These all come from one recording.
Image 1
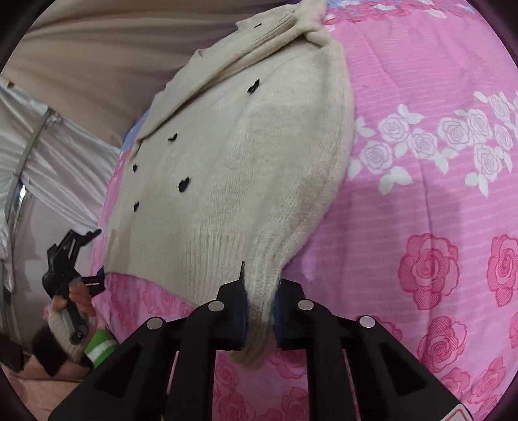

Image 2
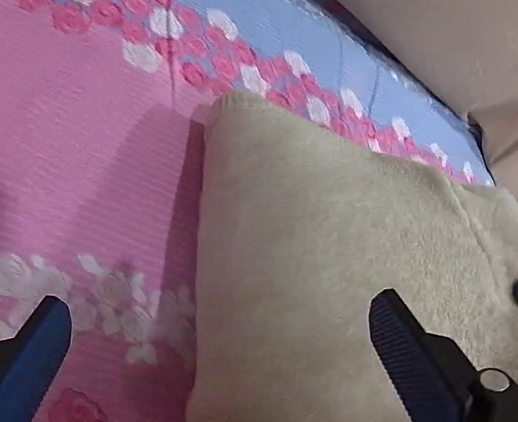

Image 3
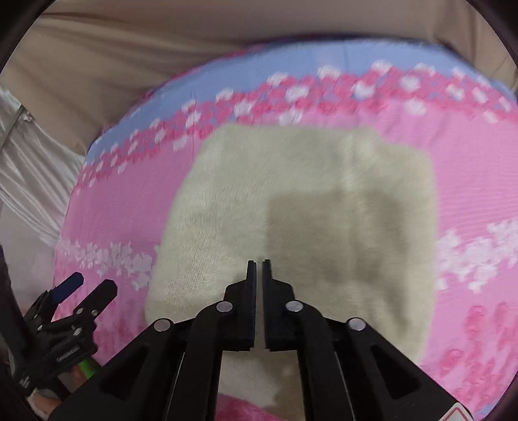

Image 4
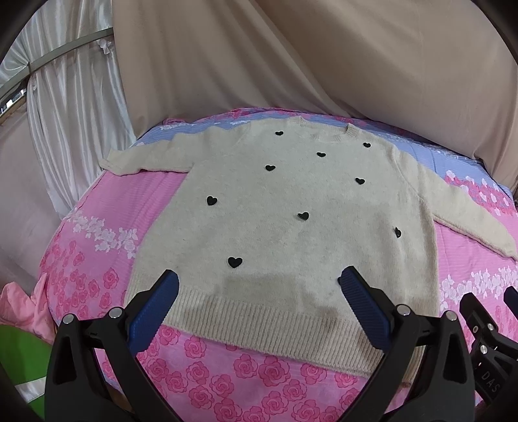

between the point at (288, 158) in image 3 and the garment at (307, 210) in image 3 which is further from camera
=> The point at (288, 158) in image 3
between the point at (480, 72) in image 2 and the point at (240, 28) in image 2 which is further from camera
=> The point at (480, 72) in image 2
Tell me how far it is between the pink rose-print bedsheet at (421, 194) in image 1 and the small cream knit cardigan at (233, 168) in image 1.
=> 0.140 m
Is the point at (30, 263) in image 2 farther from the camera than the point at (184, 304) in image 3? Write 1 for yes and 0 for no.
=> 1
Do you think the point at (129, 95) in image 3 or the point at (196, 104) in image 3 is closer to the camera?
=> The point at (196, 104) in image 3
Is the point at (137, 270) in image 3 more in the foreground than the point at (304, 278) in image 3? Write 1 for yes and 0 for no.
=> 0
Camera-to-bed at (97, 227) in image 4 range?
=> 0.346 m
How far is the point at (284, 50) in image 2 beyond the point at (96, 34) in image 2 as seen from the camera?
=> 0.159 m
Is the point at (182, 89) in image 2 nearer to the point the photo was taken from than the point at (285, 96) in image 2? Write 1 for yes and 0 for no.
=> 1
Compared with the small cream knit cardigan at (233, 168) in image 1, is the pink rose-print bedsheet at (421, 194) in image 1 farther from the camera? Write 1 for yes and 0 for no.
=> 0
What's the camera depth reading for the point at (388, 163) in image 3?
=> 0.131 m
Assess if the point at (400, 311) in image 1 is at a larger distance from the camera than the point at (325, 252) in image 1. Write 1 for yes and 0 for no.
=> 0
